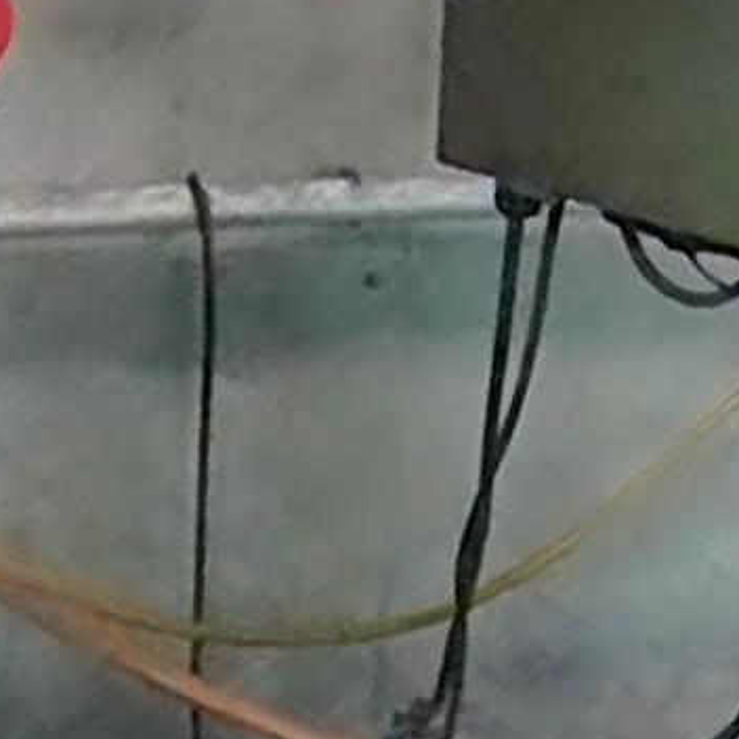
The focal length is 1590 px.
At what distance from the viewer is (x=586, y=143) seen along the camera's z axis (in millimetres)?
760

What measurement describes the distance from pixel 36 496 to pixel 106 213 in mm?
227

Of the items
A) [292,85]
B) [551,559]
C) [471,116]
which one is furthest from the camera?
[551,559]

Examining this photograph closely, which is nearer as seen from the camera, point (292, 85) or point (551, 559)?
point (292, 85)

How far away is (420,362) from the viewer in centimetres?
125.1

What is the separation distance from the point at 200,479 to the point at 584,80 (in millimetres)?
570

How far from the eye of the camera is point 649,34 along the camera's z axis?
2.334 ft

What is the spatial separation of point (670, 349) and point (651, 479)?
14.7 cm

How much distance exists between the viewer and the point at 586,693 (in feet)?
4.82

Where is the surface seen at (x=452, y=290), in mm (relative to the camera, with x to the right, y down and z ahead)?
(65, -61, 1247)

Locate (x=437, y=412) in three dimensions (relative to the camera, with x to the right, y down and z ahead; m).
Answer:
(0.055, 0.034, 1.265)

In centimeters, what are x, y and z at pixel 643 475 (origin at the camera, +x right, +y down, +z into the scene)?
(23.2, 9.0, 132.9)

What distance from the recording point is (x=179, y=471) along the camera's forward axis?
1.21 metres

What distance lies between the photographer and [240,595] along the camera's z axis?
1.26 m

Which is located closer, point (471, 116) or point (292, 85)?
point (471, 116)

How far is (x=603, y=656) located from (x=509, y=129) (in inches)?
30.42

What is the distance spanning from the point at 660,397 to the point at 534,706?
377 mm

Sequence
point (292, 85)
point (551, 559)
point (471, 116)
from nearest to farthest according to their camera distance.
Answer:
point (471, 116) < point (292, 85) < point (551, 559)

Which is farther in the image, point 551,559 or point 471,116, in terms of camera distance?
point 551,559

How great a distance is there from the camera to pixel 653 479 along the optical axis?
132.6 cm

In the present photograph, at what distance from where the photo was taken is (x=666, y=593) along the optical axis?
1389 millimetres

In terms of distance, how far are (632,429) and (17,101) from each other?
554 millimetres

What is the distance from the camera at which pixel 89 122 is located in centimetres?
114.1
